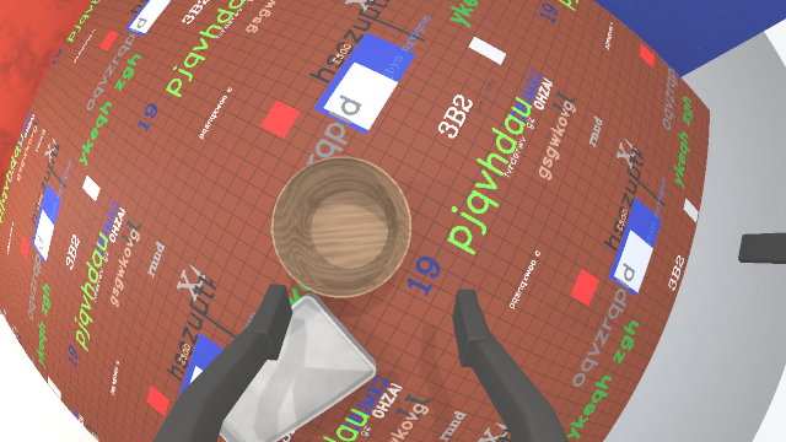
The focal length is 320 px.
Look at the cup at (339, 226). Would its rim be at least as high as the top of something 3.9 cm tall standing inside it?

Yes

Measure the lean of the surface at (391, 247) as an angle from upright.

14 degrees

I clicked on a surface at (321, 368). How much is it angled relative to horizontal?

0 degrees

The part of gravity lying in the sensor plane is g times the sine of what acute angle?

4 degrees

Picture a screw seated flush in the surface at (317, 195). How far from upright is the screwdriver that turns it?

75 degrees

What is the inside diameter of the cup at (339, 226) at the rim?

8.1 cm

